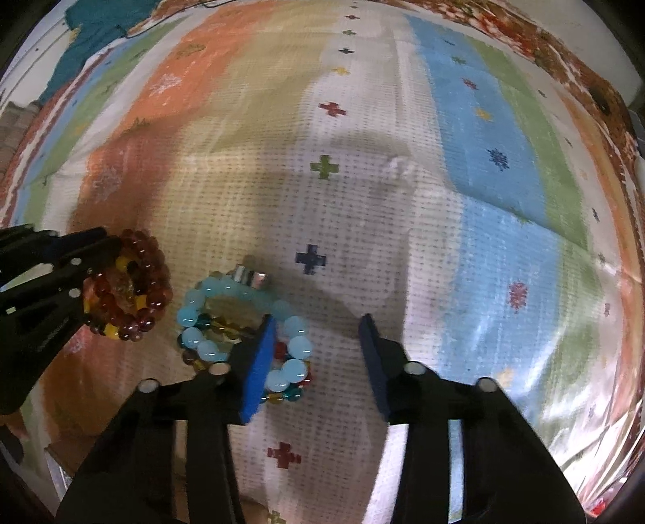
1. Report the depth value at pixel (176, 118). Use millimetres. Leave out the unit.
158
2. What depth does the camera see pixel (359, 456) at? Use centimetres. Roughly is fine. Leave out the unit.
10
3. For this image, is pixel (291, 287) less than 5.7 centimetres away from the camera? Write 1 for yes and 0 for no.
0
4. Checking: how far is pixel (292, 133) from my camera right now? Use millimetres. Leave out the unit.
147
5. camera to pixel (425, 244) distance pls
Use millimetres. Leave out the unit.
131
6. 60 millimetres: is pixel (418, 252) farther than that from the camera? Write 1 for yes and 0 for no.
1
